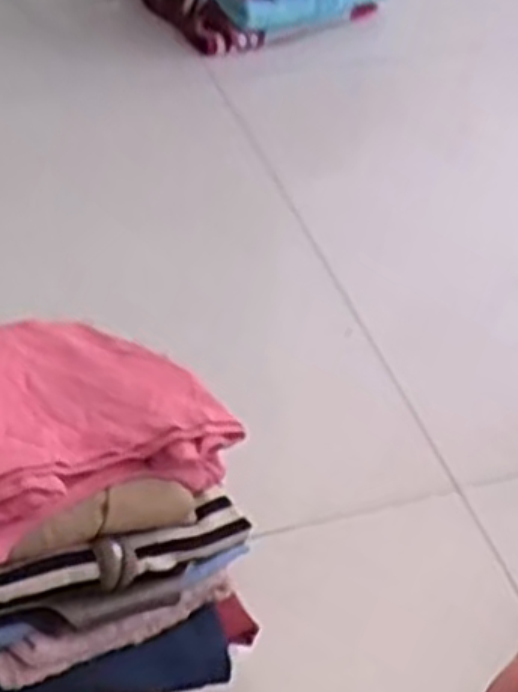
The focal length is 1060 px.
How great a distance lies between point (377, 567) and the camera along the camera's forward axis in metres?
0.873

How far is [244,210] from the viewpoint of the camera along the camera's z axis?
4.841 feet

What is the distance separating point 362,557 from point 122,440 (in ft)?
1.038

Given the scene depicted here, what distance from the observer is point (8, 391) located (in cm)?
66.5

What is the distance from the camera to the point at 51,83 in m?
1.858

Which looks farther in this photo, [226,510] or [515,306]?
[515,306]

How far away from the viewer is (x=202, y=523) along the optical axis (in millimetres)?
682

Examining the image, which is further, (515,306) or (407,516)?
(515,306)

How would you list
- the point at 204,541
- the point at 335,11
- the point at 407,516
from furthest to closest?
the point at 335,11 > the point at 407,516 > the point at 204,541

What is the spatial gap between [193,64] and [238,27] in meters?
0.095

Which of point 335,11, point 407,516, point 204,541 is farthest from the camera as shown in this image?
point 335,11

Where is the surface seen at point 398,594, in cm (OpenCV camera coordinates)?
(11.7, 20.8, 86.7)

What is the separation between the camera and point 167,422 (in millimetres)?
651

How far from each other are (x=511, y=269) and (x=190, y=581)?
667mm

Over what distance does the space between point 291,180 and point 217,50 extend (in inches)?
13.02

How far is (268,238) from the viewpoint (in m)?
1.402

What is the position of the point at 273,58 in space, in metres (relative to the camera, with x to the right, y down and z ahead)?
(0.024, -0.411, 1.655)

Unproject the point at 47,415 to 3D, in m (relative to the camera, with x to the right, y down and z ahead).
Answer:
(-0.128, 0.044, 0.657)

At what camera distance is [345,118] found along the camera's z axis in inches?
67.03

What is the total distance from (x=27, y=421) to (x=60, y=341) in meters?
0.094

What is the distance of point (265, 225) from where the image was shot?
55.31 inches

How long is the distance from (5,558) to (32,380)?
0.133 m

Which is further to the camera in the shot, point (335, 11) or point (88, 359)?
point (335, 11)
